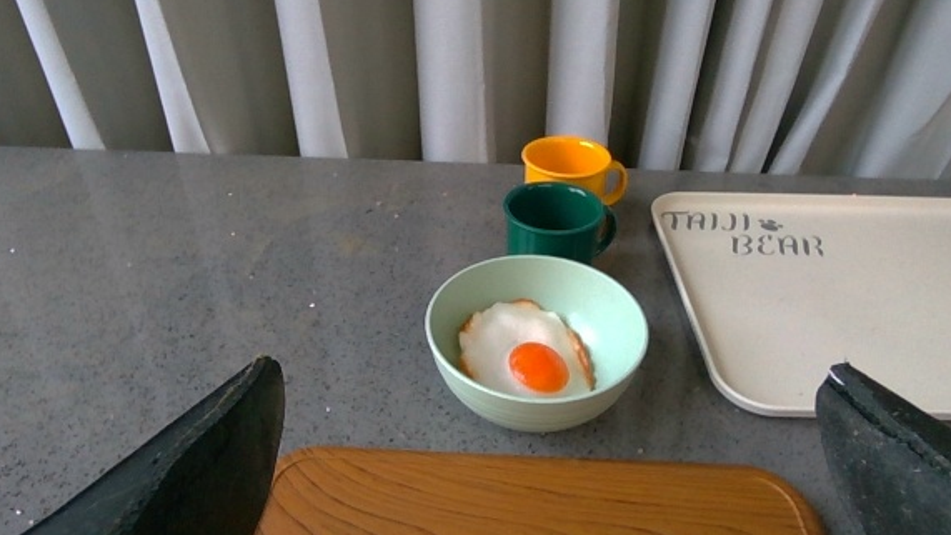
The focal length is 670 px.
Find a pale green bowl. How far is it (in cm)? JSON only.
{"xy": [595, 305], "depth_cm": 43.6}
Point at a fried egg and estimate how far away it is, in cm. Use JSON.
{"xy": [517, 347], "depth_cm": 41.3}
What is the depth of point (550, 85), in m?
0.664
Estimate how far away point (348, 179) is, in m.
0.668
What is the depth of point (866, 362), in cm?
44.6
